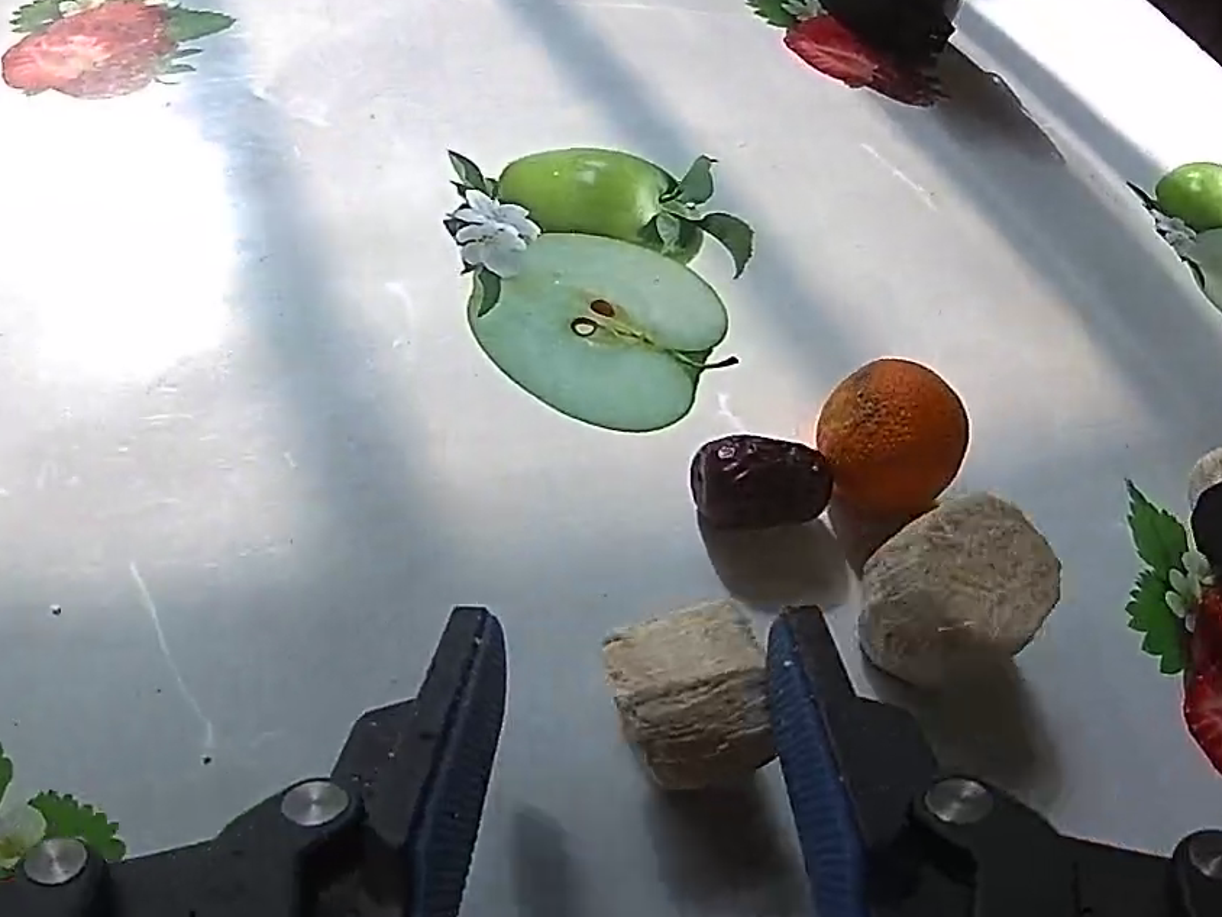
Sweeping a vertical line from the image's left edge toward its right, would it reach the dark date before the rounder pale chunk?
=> yes
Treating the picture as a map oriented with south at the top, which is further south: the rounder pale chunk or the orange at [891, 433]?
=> the orange
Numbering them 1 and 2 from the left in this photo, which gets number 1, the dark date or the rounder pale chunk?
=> the dark date
